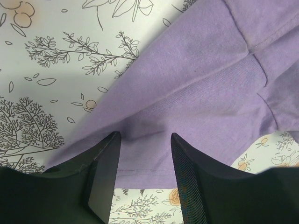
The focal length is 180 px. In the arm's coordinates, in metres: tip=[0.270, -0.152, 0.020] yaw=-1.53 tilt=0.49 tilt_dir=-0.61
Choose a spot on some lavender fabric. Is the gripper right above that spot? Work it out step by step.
Lavender fabric: at (210, 79)
Spot straight below the gripper: (142, 133)
Gap right in the image: about 0.052 m
Gap up in the image: about 0.044 m
Image right, in the arm's axes = (cos(yaw), sin(yaw)) = (cos(-1.53), sin(-1.53)) = (0.041, -0.999)
Image up, in the arm's axes = (-sin(yaw), cos(yaw)) = (0.999, 0.041)
Move = gap right * image right + gap up * image up = 0.052 * (0.041, -0.999) + 0.044 * (0.999, 0.041) = (0.046, -0.050) m
New position = tip + move = (0.270, -0.152) + (0.046, -0.050) = (0.316, -0.202) m
Length of the move = sqrt(0.046^2 + (-0.050)^2) = 0.068 m
Lined up (within 0.02 m)? 0.068 >= 0.02, so no
